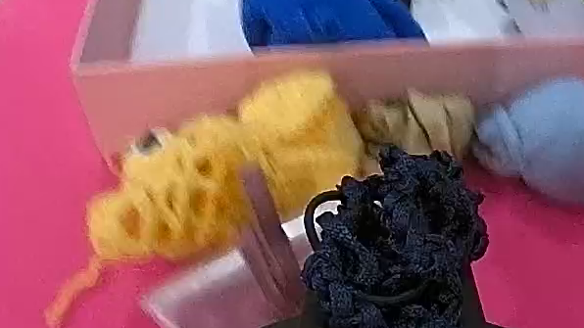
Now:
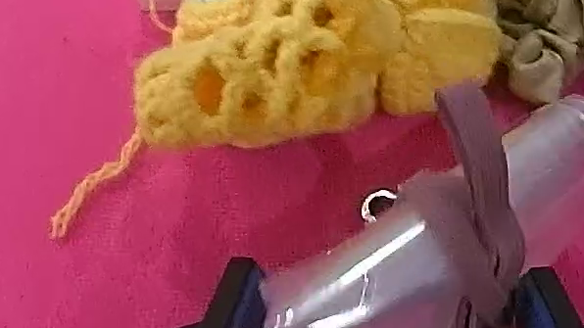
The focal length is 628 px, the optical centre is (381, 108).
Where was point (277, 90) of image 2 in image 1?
[177, 222]
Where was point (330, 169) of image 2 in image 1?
hidden
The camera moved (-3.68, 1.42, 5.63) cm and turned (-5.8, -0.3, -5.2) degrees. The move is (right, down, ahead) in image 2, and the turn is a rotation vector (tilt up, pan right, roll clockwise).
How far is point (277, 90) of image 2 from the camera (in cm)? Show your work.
Match in image 1: (177, 222)
Lens distortion: too large to triangulate
Depth by eye ≈ 11.2 cm
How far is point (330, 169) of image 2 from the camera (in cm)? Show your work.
Match in image 1: hidden, so can't triangulate
Depth by eye ≈ 14.9 cm
